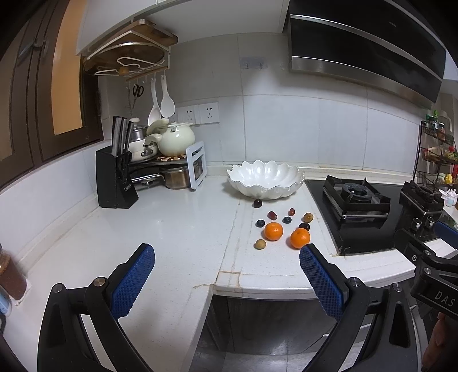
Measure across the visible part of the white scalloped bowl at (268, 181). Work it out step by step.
True size: about 26.3 cm
Edge pixels: (228, 177), (303, 182)
Size in the image = sqrt((303 - 228)^2 + (182 - 177)^2) = 75 px
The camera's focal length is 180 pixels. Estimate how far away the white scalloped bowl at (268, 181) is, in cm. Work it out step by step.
Distance from the camera = focal length * true size / size in the image = 180 * 26.3 / 75 = 63.1 cm
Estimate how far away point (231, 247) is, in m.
0.388
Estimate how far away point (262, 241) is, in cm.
37.5
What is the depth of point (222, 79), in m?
0.637
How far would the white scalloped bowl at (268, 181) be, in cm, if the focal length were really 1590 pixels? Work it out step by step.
Distance from the camera = focal length * true size / size in the image = 1590 * 26.3 / 75 = 557.6 cm
